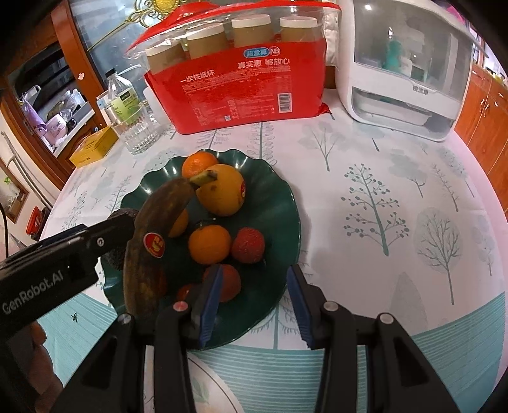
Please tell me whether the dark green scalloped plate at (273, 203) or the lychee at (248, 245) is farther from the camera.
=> dark green scalloped plate
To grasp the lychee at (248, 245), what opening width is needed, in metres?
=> 0.028
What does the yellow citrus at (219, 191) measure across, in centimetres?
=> 4.2
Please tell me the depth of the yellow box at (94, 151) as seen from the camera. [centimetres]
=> 36.3
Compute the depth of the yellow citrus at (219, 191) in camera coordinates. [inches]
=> 7.2
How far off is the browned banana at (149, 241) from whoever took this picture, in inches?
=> 5.6
